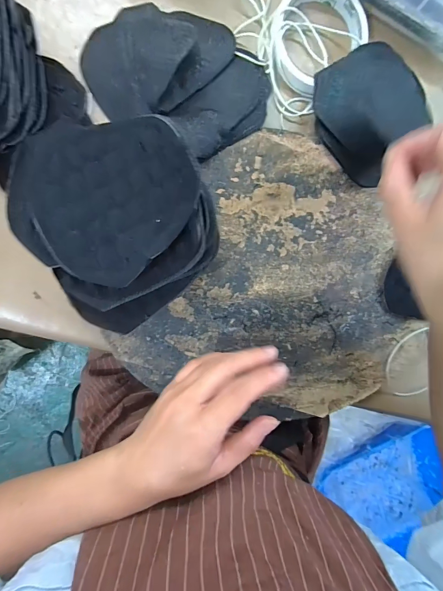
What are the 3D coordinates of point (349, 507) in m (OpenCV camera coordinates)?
(0.452, 0.747, 1.091)

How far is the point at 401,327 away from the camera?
0.342 m

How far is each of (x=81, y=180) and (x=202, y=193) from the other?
8.0 centimetres

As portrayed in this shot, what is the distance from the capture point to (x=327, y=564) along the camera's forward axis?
214 millimetres

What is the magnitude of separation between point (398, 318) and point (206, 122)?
27.7cm

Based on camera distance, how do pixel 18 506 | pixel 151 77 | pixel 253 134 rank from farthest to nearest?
pixel 253 134
pixel 151 77
pixel 18 506

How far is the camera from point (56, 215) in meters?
0.205

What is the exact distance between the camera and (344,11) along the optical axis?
30.9cm

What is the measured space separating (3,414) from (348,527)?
1063mm

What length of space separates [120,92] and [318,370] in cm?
32.6

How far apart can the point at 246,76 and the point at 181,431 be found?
0.309m

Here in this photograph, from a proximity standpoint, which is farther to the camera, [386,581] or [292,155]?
[292,155]

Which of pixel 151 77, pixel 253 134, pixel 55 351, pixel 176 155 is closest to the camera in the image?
pixel 176 155

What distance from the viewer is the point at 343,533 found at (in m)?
0.250

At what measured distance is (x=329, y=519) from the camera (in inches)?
10.22

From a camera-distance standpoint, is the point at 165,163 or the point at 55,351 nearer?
the point at 165,163

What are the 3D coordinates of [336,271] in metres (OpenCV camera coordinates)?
(0.119, -0.024, 0.329)

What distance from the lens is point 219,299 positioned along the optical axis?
316 mm

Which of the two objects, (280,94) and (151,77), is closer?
(151,77)

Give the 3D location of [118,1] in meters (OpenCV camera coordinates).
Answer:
(-0.093, -0.265, 0.296)

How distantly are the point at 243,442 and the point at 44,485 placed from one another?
16.5 cm

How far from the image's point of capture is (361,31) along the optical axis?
0.305m

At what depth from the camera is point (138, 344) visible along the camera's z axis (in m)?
0.309
